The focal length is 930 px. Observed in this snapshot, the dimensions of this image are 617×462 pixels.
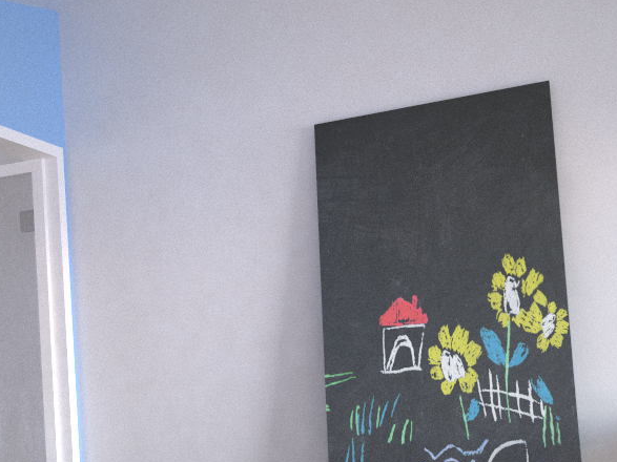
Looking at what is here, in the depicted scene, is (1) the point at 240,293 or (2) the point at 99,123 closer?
(1) the point at 240,293

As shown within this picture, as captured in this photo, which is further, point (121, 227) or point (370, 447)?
point (121, 227)

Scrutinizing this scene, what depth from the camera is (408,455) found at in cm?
360

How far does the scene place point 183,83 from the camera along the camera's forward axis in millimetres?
4347

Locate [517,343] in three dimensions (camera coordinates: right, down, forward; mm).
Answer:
(784, 428, 3560)

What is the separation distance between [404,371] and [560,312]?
2.05 ft

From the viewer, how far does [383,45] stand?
404cm

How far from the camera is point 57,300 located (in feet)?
14.2

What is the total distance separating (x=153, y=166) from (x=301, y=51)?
33.5 inches

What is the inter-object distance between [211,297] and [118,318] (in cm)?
50

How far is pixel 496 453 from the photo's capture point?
137 inches

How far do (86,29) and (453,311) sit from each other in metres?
2.28

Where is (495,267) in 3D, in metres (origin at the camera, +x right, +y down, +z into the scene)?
(0.71, 0.14, 3.66)

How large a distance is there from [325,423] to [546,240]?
3.80ft

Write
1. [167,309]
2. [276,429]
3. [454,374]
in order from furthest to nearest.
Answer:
[167,309]
[276,429]
[454,374]

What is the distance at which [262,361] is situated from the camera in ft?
13.2

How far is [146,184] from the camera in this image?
435 cm

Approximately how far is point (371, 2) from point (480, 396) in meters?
1.72

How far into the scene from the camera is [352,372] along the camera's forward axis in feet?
12.3

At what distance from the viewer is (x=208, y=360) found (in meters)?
4.12

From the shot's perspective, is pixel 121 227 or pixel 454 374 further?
pixel 121 227

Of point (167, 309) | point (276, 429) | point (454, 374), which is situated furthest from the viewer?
point (167, 309)

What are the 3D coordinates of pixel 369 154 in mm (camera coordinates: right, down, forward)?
(249, -311, 3945)
